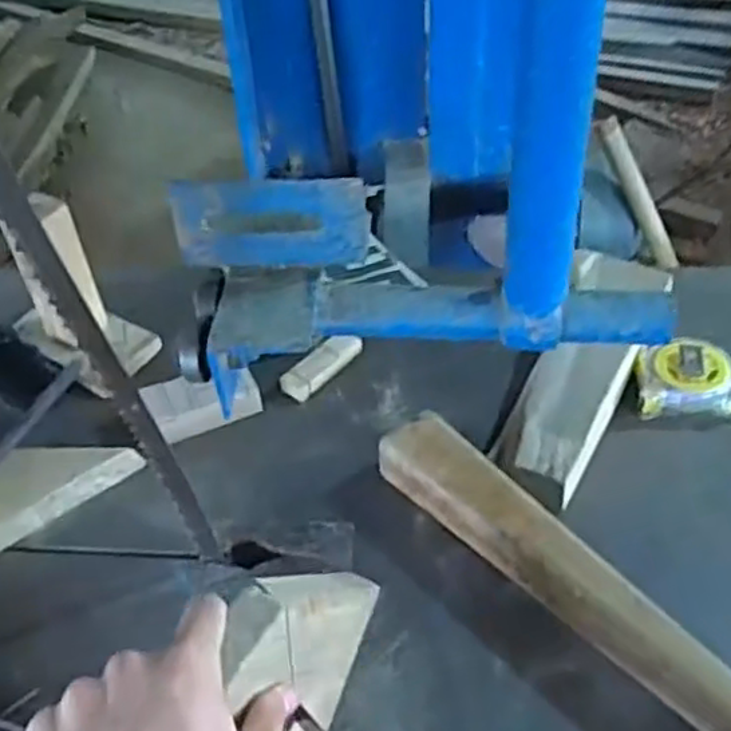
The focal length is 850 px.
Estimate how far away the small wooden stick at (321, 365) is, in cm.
71.7
